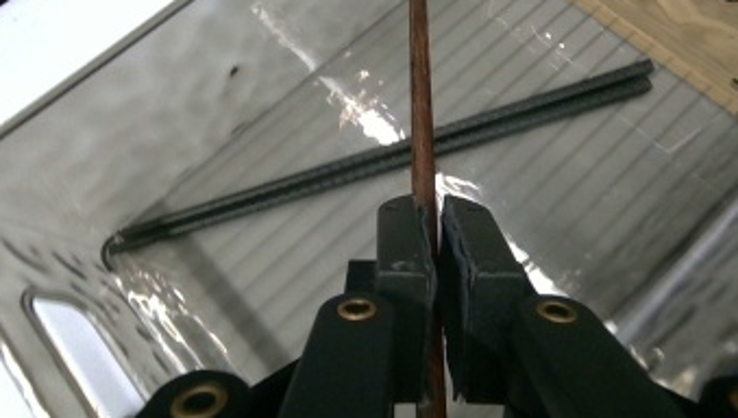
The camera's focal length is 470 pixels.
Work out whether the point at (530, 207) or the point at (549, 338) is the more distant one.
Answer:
The point at (530, 207).
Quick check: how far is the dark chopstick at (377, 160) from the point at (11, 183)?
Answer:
Around 12.8 centimeters.
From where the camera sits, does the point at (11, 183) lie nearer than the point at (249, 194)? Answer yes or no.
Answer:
Yes.
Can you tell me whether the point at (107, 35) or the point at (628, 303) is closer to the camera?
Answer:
The point at (628, 303).
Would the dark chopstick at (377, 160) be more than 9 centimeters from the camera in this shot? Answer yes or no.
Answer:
Yes.
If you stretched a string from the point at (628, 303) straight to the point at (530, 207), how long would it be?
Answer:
Around 5.1 centimeters.
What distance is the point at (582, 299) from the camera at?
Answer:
Around 17.9 centimeters.
